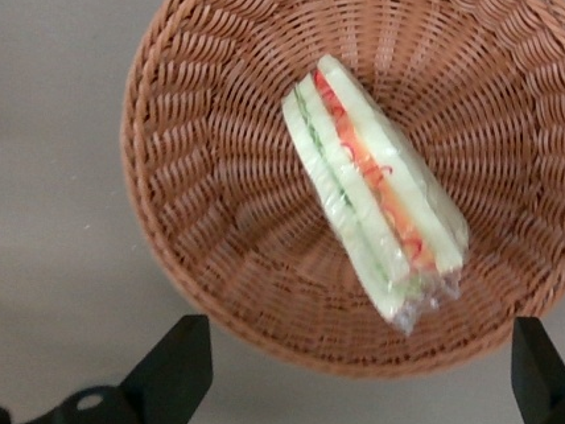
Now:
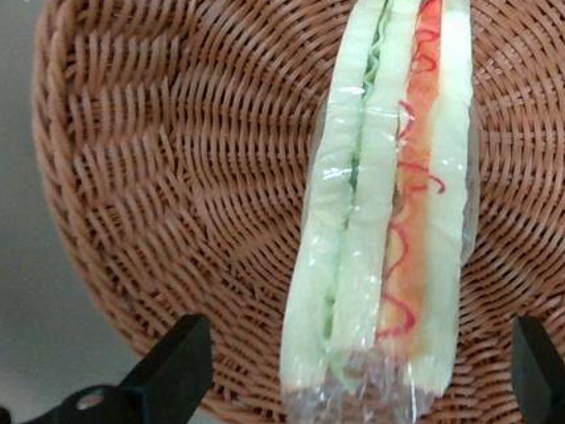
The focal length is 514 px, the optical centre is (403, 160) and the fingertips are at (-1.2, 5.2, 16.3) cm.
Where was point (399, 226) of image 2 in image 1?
[384, 205]
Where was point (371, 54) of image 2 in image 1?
[310, 131]
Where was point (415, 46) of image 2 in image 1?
[327, 106]
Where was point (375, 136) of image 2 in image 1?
[342, 171]
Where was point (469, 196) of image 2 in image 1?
[406, 163]
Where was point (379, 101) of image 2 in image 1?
[330, 152]
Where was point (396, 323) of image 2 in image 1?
[414, 251]
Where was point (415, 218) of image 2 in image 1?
[388, 195]
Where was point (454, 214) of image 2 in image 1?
[405, 178]
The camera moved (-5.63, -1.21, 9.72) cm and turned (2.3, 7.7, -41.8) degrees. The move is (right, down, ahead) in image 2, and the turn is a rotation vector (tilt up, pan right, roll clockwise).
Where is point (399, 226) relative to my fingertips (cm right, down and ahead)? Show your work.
In image 1: (384, 205)
Lens distortion: small
Corrected for the turn = (384, 205) rotated by (-2.3, -7.7, 41.8) degrees = (287, 176)
Disparity in x = 287 - 399 = -112 px
Pixels from centre = 287 - 403 = -116 px
Depth = (focal length * move right - pixels from centre * move ahead) / disparity = (514 * (-5.63) - (-116) * 9.72) / (-112) = (-2893.82 - (-1127.52)) / (-112) = -1766.3 / (-112) = 15.8 cm
Right of the camera = (x - centre x) * depth / focal length = (399 - 403) * 15.8 / 514 = -0.1 cm
Down from the camera = (y - centre y) * depth / focal length = (226 - 160) * 15.8 / 514 = 2.0 cm
From the fingertips = (right, down, depth) - fingertips = (-0.1, 2.0, 15.8) - (-1.2, 5.2, 16.3) = (1.1, -3.2, -0.5) cm
Between the fingers? no
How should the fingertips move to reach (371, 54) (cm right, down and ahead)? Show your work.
In image 1: (310, 131)
Lens distortion: small
Corrected for the turn = (310, 131) rotated by (-2.3, -7.7, 41.8) degrees = (281, 69)
Disparity in x = 281 - 371 = -90 px
Pixels from centre = 281 - 403 = -122 px
Depth = (focal length * move right - pixels from centre * move ahead) / disparity = (514 * (-5.63) - (-122) * 9.72) / (-90) = (-2893.82 - (-1185.84)) / (-90) = -1707.98 / (-90) = 19.0 cm
Right of the camera = (x - centre x) * depth / focal length = (371 - 403) * 19.0 / 514 = -1.2 cm
Down from the camera = (y - centre y) * depth / focal length = (54 - 160) * 19.0 / 514 = -3.9 cm
From the fingertips = (right, down, depth) - fingertips = (-1.2, -3.9, 19.0) - (-1.2, 5.2, 16.3) = (0.0, -9.1, 2.7) cm
Between the fingers? no
